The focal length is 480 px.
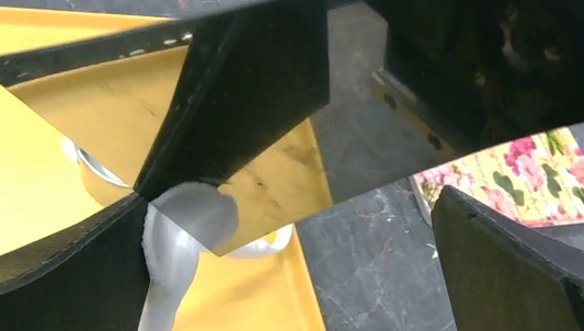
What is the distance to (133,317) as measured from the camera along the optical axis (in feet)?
0.414

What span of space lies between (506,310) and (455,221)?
0.112ft

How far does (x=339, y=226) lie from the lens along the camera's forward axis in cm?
33.1

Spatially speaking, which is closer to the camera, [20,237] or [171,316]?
[171,316]

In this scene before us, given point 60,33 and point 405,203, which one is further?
point 405,203

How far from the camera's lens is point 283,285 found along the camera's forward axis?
0.292 metres

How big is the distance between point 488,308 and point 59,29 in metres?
0.326

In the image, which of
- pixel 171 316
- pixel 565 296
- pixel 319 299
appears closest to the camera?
pixel 565 296

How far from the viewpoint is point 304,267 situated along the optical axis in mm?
292

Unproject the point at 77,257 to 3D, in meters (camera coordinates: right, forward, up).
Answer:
(-0.042, 0.094, -0.018)

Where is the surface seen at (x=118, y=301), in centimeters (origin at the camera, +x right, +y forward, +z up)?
(-4.1, 11.6, -3.3)

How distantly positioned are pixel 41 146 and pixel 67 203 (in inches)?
1.62

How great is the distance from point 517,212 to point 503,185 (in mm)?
25

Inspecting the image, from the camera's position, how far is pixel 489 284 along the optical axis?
0.106 m

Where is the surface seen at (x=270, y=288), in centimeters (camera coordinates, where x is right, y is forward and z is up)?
(-1.3, 28.8, -7.4)

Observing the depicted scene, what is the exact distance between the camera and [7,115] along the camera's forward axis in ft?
0.932

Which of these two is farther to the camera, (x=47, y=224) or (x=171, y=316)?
(x=47, y=224)

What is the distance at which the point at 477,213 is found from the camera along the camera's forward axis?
116mm

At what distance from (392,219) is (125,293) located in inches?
10.16

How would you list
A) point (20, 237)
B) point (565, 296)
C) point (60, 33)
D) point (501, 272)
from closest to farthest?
point (565, 296)
point (501, 272)
point (20, 237)
point (60, 33)

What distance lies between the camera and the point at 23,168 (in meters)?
0.272

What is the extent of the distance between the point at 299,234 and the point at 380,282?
64 mm

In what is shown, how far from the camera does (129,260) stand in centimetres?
12.3
